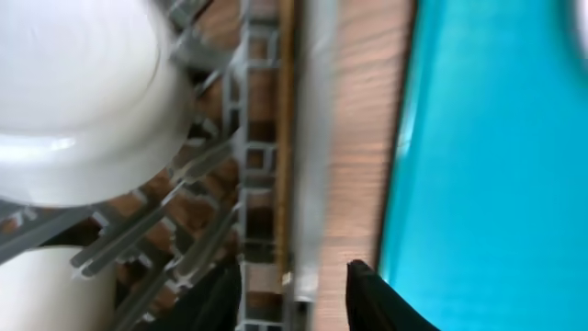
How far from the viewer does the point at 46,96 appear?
11.2cm

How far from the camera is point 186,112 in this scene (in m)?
0.16

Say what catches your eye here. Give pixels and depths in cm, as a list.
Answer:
- white bowl (74, 101): 11.5 cm

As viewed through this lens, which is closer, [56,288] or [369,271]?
[369,271]

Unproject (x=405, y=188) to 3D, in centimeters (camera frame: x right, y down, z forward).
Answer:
(8.3, 1.7, 22.3)

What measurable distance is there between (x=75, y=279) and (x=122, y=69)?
137 millimetres

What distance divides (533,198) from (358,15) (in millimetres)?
187

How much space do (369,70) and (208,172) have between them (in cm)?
13.5

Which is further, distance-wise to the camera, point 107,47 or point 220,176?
point 220,176

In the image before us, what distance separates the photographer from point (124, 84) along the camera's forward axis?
4.81 inches

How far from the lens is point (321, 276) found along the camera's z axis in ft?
0.81

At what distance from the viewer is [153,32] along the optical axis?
5.18 inches

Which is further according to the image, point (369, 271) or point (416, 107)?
point (416, 107)

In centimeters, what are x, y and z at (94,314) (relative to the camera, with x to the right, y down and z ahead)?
(-12.0, 8.9, 17.7)

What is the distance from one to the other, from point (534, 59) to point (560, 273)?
17.0 centimetres

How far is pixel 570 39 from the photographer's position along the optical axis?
0.19 meters

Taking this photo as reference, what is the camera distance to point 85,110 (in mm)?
116

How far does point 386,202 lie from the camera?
22.8cm
